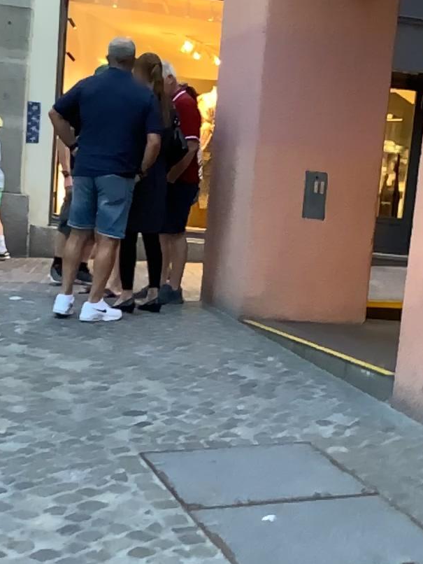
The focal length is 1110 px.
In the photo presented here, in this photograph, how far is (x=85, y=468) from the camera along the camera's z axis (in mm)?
4084

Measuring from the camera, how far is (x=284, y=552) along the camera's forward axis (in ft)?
10.8

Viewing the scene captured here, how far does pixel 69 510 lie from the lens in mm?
3624

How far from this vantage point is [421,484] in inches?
157

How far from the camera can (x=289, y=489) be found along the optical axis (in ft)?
12.8
